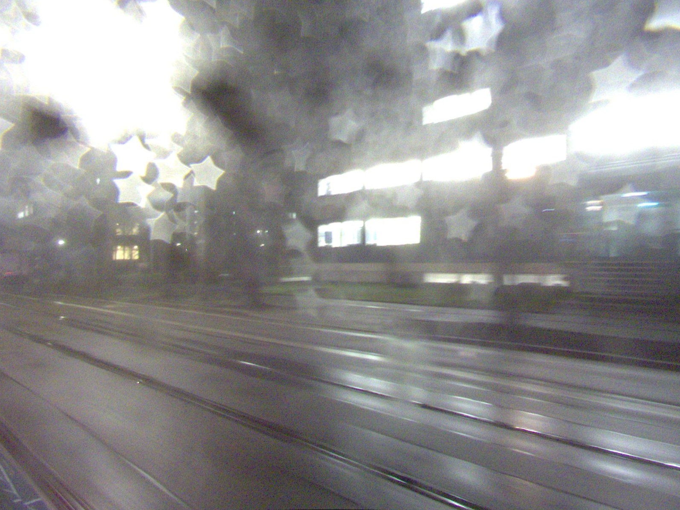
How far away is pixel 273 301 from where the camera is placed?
1501cm

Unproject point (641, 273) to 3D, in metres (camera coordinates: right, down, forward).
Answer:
(11.13, 0.67, 15.80)

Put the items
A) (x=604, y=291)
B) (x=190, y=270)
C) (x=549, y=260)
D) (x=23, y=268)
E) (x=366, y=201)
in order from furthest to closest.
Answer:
(x=23, y=268)
(x=190, y=270)
(x=366, y=201)
(x=549, y=260)
(x=604, y=291)

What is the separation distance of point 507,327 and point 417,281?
41.4ft

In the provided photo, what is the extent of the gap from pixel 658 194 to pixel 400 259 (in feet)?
40.4

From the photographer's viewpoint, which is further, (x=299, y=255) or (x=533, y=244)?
(x=299, y=255)

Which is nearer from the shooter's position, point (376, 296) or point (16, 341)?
point (16, 341)

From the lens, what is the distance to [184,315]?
11.8 m

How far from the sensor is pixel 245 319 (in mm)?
11119

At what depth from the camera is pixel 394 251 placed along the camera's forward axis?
984 inches

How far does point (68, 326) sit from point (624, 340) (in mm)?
11523

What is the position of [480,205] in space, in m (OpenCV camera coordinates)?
(7.03, -2.44, 21.42)

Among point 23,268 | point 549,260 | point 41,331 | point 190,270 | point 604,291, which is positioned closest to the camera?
point 41,331

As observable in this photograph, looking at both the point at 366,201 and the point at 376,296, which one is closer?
the point at 376,296

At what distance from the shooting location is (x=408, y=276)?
24.2 m

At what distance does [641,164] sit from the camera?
1576 cm

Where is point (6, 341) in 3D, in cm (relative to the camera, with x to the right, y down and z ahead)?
(-629, 157, 791)

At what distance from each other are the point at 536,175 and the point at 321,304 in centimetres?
1241

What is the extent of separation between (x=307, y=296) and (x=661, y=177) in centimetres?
1373

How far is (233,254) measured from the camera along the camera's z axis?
102 feet

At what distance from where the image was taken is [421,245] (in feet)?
78.0

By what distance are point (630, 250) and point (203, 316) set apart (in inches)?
608

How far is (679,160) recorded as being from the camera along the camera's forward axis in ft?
49.4
